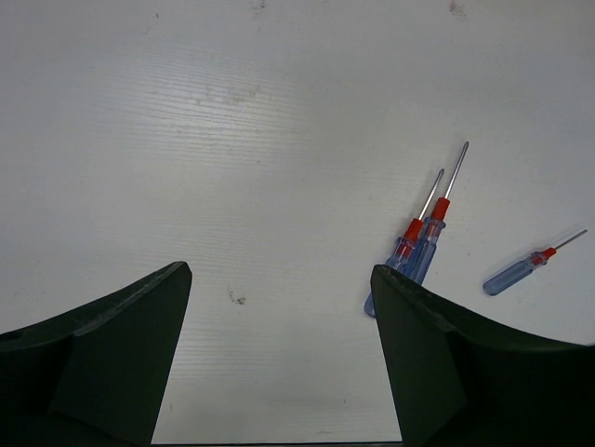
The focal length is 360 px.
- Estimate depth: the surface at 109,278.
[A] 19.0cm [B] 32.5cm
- B
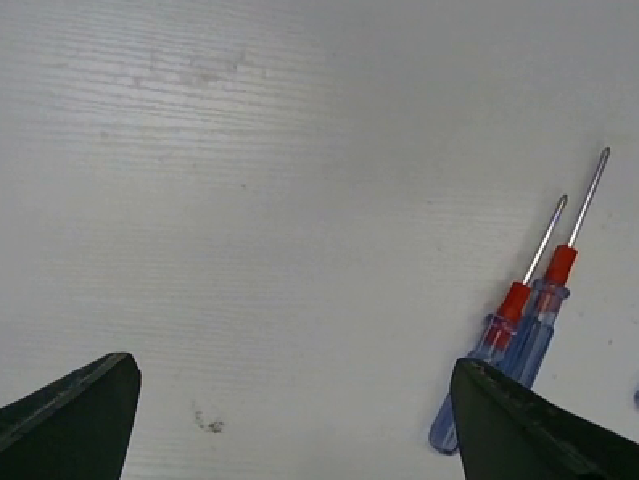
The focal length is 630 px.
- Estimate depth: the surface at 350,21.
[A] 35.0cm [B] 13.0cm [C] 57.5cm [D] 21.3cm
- A
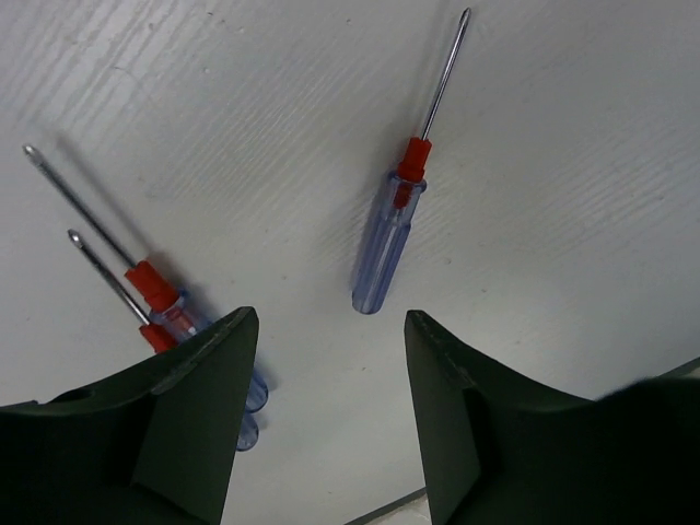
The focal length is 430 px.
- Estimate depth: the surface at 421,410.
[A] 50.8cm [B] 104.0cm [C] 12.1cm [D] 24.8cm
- C
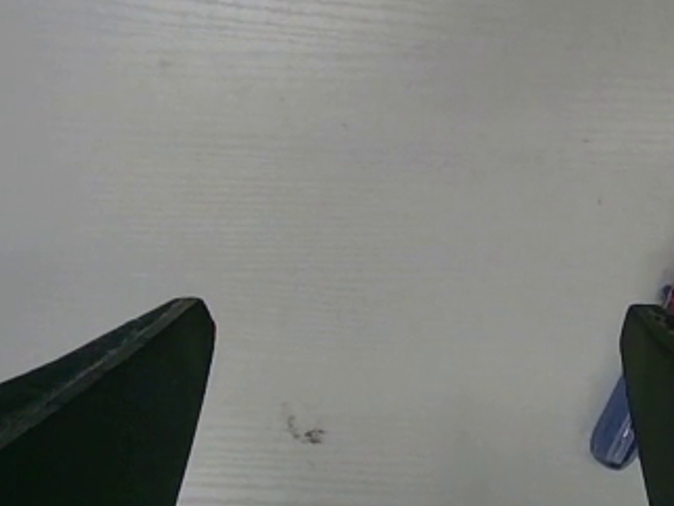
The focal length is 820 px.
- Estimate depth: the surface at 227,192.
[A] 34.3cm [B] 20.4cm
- A
